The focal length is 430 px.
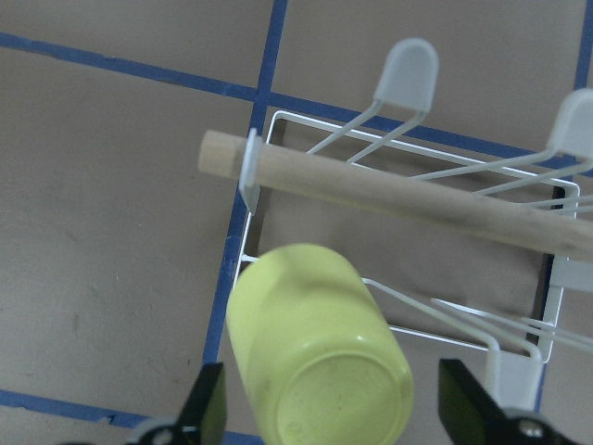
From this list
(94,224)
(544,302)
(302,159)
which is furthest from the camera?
(544,302)

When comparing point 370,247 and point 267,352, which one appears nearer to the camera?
point 267,352

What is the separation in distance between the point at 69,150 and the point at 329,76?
7.49 inches

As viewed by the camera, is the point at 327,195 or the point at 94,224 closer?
the point at 327,195

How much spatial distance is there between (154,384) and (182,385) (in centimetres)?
1.9

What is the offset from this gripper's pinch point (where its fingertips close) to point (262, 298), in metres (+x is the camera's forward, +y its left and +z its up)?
(0.022, 0.027, 0.027)

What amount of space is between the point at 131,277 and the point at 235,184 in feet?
0.315

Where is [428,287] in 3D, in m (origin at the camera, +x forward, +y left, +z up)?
(0.309, -0.091, -0.049)

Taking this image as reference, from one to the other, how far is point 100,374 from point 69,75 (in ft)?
0.680

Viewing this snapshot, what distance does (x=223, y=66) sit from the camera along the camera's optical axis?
0.307m

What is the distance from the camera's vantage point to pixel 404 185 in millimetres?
135

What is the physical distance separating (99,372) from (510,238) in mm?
273

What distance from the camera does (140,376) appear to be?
29.2 cm

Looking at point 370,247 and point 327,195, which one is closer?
point 327,195

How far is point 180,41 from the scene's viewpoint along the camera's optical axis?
1.001 feet

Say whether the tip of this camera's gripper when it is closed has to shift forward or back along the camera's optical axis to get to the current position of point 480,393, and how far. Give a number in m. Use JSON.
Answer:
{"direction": "back", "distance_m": 0.034}

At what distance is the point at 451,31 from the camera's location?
1.052ft

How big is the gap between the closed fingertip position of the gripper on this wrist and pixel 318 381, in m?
0.019

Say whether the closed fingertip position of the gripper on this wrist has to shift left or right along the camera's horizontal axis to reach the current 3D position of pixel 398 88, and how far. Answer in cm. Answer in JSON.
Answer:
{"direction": "right", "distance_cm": 2.4}

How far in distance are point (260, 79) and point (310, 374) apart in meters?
0.228

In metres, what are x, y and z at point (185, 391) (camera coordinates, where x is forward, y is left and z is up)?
(0.293, 0.080, -0.118)

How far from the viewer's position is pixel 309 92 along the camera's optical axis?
310 millimetres

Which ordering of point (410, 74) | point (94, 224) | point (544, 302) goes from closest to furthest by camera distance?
point (410, 74) < point (94, 224) < point (544, 302)

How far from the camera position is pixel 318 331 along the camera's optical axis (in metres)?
0.147

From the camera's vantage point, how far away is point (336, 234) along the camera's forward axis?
0.307m

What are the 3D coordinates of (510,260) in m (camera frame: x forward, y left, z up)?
(0.315, -0.154, -0.030)

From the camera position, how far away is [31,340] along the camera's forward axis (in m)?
0.288
